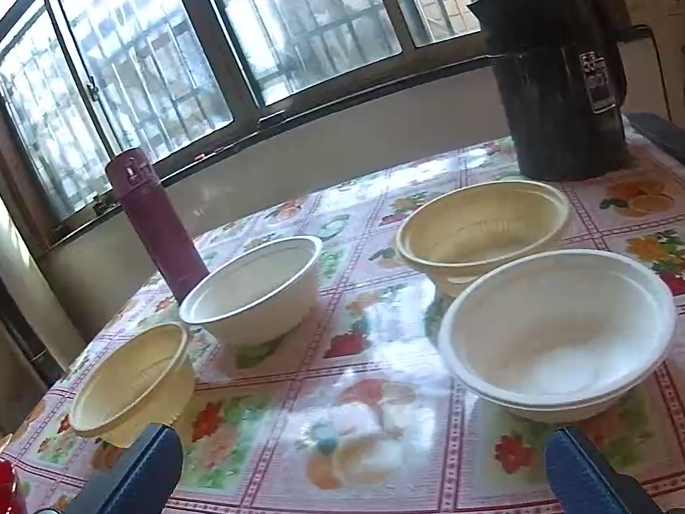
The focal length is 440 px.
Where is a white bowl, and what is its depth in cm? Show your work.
Location: (250, 306)
Endpoints: (199, 325), (317, 266)
Size in pixels = sqrt((317 - 199)^2 + (325 - 266)^2) = 132 px
Actual size: about 11.1 cm
Depth = focal length * actual size / size in pixels = 440 * 11.1 / 132 = 37.0 cm
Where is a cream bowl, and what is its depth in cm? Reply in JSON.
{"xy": [474, 230], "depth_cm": 39.8}
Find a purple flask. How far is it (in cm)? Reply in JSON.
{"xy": [131, 175], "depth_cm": 48.7}
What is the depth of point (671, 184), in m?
0.361
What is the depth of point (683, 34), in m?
0.904
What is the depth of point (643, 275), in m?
0.211
